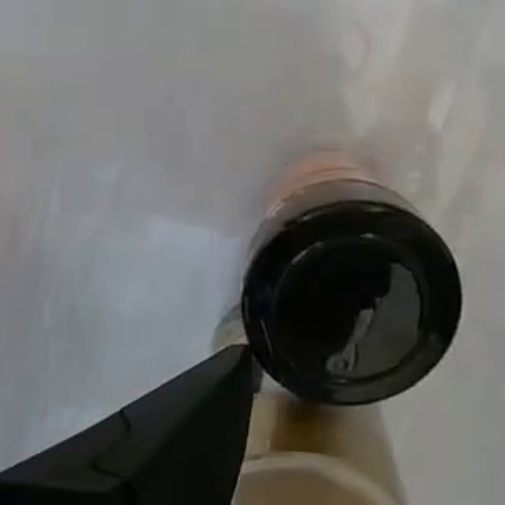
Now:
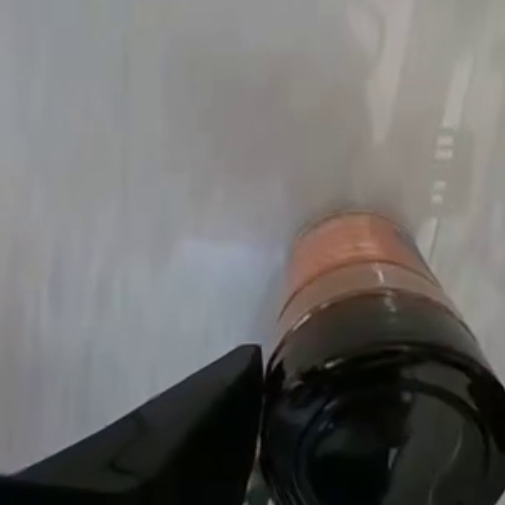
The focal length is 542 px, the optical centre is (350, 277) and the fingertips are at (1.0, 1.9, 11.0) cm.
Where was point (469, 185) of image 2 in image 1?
[442, 179]
